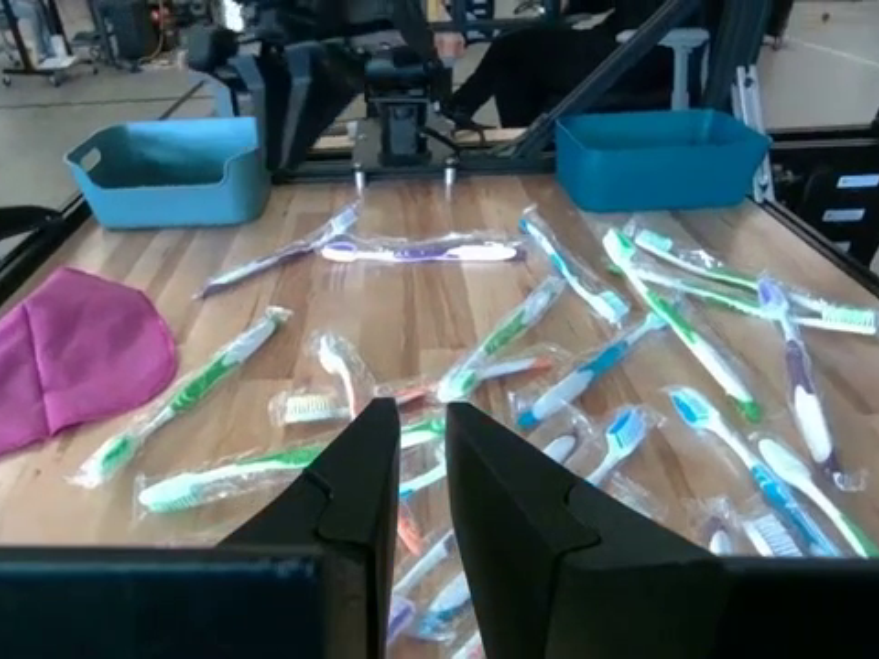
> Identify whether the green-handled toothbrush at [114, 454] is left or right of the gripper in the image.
Left, I think.
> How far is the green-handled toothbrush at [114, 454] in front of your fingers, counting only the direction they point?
That'd be 0.212 m.
